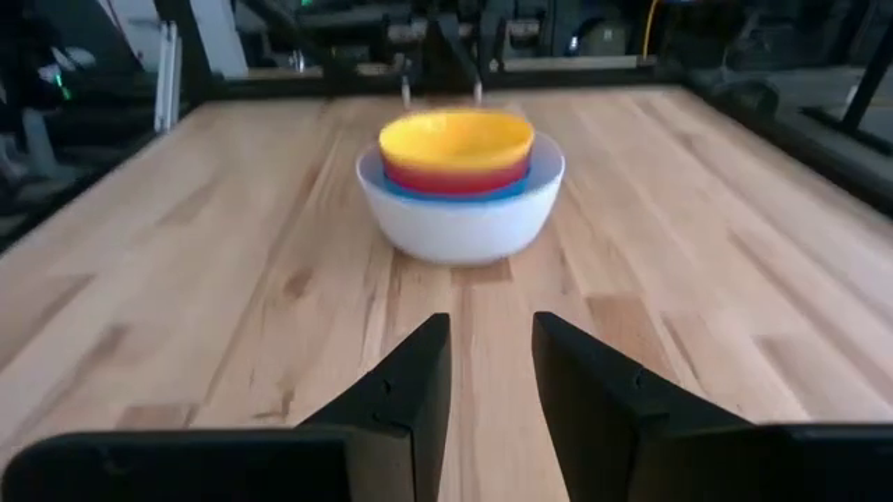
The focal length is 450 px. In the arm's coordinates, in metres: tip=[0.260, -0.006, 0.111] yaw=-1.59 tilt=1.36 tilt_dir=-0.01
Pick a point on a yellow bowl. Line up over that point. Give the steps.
Yellow bowl: at (461, 140)
Where the gripper would land: below the image
Offset right in the image ≈ -0.007 m
Offset up in the image ≈ 0.301 m
Image right, in the arm's axes = (cos(yaw), sin(yaw)) = (cos(-1.59), sin(-1.59)) = (-0.019, -1.000)
Image up, in the arm's axes = (-sin(yaw), cos(yaw)) = (1.000, -0.019)
Move = offset right * image right + offset up * image up = -0.007 * (-0.019, -1.000) + 0.301 * (1.000, -0.019) = (0.301, 0.001) m
Goal = tip + move = (0.260, -0.006) + (0.301, 0.001) = (0.561, -0.005) m
Length of the move = sqrt(0.301^2 + 0.001^2) = 0.301 m
Lined up to begin with (within 0.02 m)? 0.301 >= 0.02, so no
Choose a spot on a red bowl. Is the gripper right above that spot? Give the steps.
Red bowl: at (426, 181)
Where the gripper would land: below the image
Offset right in the image ≈ -0.031 m
Offset up in the image ≈ 0.205 m
Image right, in the arm's axes = (cos(yaw), sin(yaw)) = (cos(-1.59), sin(-1.59)) = (-0.019, -1.000)
Image up, in the arm's axes = (-sin(yaw), cos(yaw)) = (1.000, -0.019)
Move = offset right * image right + offset up * image up = -0.031 * (-0.019, -1.000) + 0.205 * (1.000, -0.019) = (0.206, 0.027) m
Goal = tip + move = (0.260, -0.006) + (0.206, 0.027) = (0.466, 0.021) m
Length of the move = sqrt(0.206^2 + 0.027^2) = 0.208 m
Lined up (within 0.02 m)? 0.208 >= 0.02, so no
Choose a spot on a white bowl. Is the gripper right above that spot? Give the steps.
White bowl: at (463, 232)
Where the gripper would land: below the image
Offset right in the image ≈ -0.006 m
Offset up in the image ≈ 0.181 m
Image right, in the arm's axes = (cos(yaw), sin(yaw)) = (cos(-1.59), sin(-1.59)) = (-0.019, -1.000)
Image up, in the arm's axes = (-sin(yaw), cos(yaw)) = (1.000, -0.019)
Move = offset right * image right + offset up * image up = -0.006 * (-0.019, -1.000) + 0.181 * (1.000, -0.019) = (0.181, 0.003) m
Goal = tip + move = (0.260, -0.006) + (0.181, 0.003) = (0.441, -0.003) m
Length of the move = sqrt(0.181^2 + 0.003^2) = 0.181 m
Lined up (within 0.02 m)? 0.181 >= 0.02, so no
